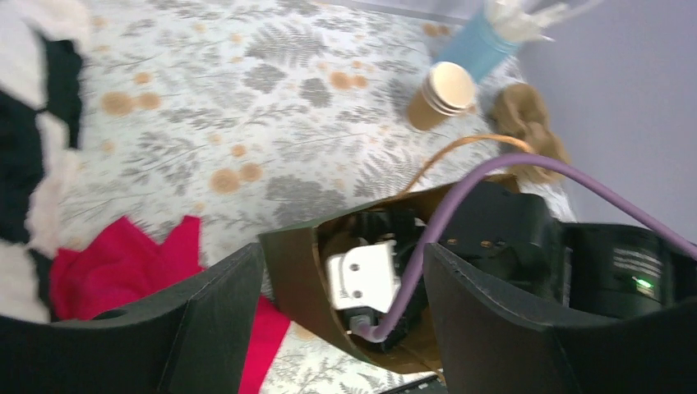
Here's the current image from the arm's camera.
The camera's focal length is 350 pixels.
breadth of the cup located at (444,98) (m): 0.084
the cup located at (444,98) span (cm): 12.2
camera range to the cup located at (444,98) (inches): 22.5
